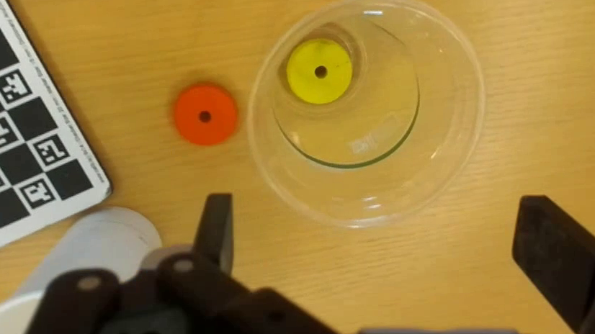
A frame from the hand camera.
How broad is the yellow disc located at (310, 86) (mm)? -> I'd estimate 39 millimetres.
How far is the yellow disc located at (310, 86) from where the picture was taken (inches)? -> It's about 11.9 inches away.
